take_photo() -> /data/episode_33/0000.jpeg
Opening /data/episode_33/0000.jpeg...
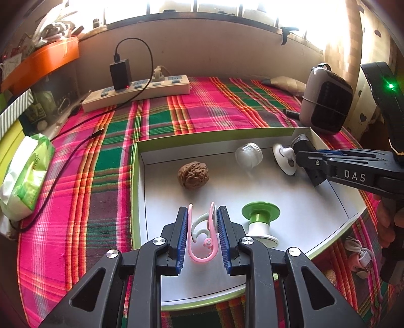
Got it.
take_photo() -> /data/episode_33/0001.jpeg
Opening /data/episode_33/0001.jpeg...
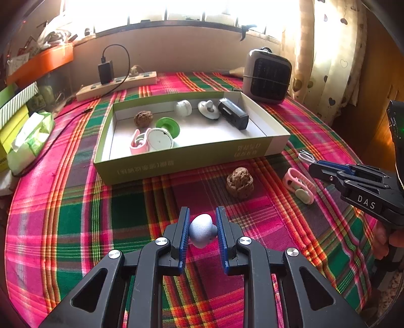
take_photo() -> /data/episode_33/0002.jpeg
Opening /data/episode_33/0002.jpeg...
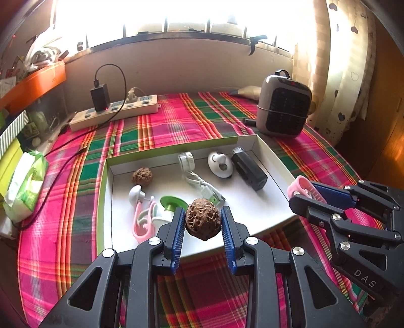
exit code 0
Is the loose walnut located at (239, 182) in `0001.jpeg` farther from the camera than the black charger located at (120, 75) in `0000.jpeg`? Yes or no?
No.
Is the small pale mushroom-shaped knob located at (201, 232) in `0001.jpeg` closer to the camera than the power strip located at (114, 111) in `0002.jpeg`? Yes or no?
Yes.
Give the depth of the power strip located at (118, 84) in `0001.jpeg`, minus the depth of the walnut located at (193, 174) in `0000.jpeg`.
19.8 centimetres.
